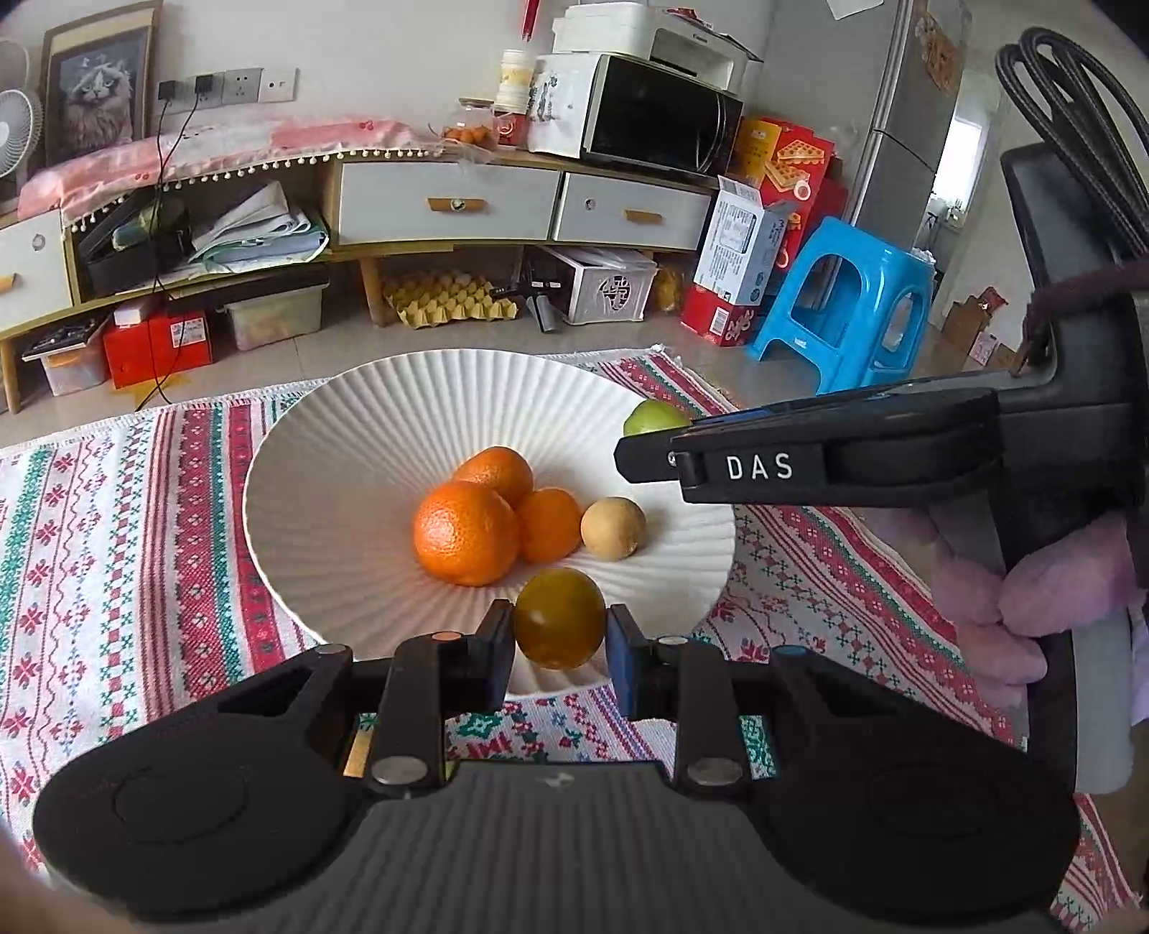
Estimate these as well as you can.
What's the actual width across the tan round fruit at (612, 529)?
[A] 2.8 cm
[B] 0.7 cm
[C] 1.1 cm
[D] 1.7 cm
[A]
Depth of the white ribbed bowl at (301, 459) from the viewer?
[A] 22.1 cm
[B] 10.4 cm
[A]
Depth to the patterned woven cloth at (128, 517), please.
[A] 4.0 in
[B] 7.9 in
[B]
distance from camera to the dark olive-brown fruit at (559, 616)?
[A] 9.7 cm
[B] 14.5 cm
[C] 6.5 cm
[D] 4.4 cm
[B]
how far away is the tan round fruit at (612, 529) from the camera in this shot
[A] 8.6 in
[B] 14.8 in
[A]
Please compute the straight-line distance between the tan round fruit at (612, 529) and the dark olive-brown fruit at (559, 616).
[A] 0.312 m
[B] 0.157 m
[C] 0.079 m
[C]
